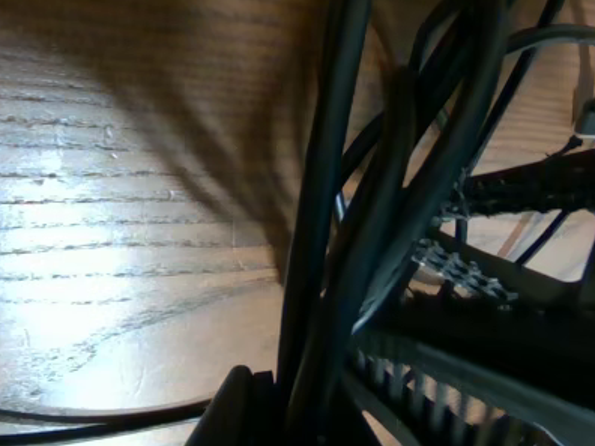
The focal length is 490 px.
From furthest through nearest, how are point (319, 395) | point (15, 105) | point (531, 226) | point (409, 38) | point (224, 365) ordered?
point (531, 226) > point (224, 365) > point (409, 38) > point (15, 105) > point (319, 395)

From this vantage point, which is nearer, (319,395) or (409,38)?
(319,395)

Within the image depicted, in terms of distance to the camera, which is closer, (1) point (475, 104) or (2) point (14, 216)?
(1) point (475, 104)

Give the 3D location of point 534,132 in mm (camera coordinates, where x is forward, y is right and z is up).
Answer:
(208, 100, 38)

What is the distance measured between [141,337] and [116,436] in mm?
48

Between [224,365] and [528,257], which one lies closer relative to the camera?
[224,365]

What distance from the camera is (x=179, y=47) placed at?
11.3 cm

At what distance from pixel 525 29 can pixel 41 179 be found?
6.32 inches

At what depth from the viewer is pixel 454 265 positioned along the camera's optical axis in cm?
14.2

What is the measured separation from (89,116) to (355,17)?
0.067m

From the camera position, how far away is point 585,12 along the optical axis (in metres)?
0.183

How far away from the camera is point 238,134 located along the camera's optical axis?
5.26 inches

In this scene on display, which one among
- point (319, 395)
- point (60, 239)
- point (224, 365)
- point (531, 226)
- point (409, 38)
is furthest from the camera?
point (531, 226)

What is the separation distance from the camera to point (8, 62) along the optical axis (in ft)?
0.316

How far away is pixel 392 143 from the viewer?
0.314 ft

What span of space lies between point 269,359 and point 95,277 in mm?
88

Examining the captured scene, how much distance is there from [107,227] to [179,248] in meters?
0.023

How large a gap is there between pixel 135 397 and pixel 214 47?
0.122 metres

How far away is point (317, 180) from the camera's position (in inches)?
4.29

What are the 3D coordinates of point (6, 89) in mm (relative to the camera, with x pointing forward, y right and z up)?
(99, -60, 28)

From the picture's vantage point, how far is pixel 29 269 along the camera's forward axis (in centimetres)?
12.3

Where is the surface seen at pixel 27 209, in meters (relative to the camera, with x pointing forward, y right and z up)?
(0.114, -0.064, 0.003)

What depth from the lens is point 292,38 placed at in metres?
0.126
